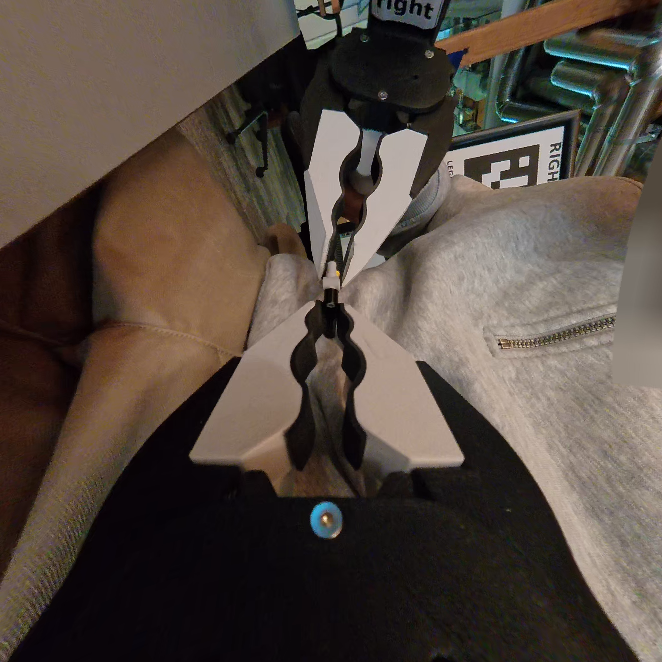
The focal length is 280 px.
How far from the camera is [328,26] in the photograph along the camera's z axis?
3047 millimetres

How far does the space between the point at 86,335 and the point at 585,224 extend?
334 millimetres

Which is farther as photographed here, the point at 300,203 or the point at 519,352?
the point at 300,203

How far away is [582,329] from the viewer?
157 millimetres

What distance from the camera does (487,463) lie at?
6.4cm

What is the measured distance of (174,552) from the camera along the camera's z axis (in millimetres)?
46

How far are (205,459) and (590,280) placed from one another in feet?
0.765

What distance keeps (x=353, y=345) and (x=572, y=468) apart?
118 millimetres

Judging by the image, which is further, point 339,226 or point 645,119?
point 645,119

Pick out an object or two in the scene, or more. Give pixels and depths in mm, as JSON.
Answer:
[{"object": "grey zip-pocket sweatshirt", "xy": [519, 322], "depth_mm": 172}, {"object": "black-and-white marker", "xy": [512, 160], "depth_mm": 611}]

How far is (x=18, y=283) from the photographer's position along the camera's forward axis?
0.389 ft

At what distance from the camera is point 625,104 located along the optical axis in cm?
178.2

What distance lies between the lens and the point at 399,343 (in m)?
0.171

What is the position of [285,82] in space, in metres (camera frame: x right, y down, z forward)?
(-0.292, -1.593, 1.778)

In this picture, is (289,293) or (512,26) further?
(512,26)

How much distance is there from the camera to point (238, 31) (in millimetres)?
162

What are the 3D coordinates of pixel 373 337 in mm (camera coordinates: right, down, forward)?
(16, 2, 105)

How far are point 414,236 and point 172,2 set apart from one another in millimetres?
271
